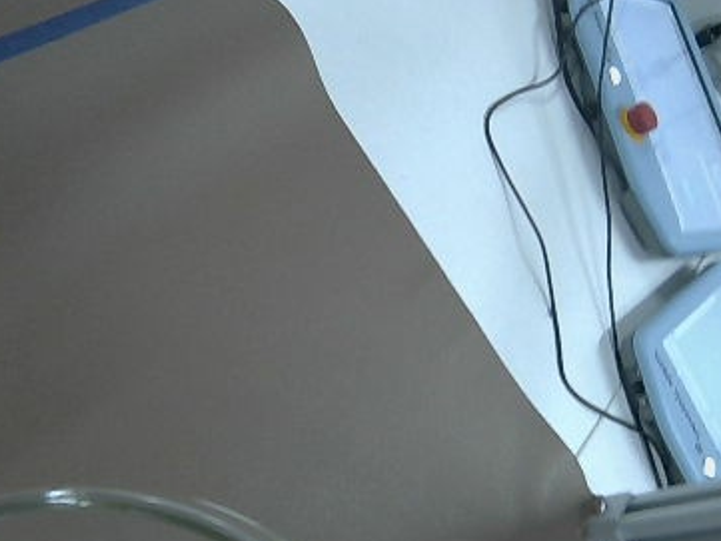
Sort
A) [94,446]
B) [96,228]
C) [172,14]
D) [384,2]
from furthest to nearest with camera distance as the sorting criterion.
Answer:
1. [384,2]
2. [172,14]
3. [96,228]
4. [94,446]

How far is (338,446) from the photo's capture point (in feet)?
1.416

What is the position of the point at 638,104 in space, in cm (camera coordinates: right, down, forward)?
(25.6, -15.3, 86.6)

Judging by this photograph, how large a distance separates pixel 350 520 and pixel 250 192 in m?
0.163

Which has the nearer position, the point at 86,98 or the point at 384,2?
the point at 86,98

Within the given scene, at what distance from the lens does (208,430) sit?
1.287ft

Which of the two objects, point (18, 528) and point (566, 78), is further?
point (566, 78)

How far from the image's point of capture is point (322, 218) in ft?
1.551

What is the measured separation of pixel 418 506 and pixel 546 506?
94 mm

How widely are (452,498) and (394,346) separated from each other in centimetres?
8.2

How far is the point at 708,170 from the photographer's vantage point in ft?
3.068

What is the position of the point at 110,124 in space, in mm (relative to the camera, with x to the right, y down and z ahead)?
(-111, -65, 415)

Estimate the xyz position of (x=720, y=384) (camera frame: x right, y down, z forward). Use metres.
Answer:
(0.317, 0.101, 0.817)

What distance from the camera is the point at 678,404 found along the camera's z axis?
759 mm

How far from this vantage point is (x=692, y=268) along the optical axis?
911 mm

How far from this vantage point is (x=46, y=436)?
34.8cm

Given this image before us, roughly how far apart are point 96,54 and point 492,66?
0.461 m

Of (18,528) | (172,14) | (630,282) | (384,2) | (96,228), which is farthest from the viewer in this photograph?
(630,282)

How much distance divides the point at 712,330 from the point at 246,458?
22.53 inches

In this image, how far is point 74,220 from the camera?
1.272ft

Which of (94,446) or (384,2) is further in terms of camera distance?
(384,2)

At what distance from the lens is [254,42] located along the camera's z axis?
483 mm

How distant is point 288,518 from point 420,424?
96 mm
